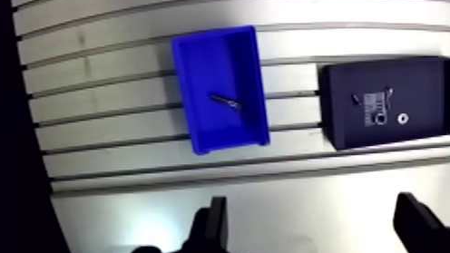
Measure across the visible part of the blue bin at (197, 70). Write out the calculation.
Actual size ≈ 10.2 cm
Edge pixels: (181, 96), (262, 83)
Size in the image = sqrt((262 - 181)^2 + (96 - 83)^2) = 82 px
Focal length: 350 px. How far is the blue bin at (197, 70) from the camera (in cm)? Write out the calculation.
Depth = focal length * actual size / size in the image = 350 * 10.2 / 82 = 43.5 cm
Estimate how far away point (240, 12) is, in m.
0.452
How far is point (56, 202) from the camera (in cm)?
54.0
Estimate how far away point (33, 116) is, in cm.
49.1
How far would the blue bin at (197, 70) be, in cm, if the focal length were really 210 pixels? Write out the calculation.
Depth = focal length * actual size / size in the image = 210 * 10.2 / 82 = 26.1 cm
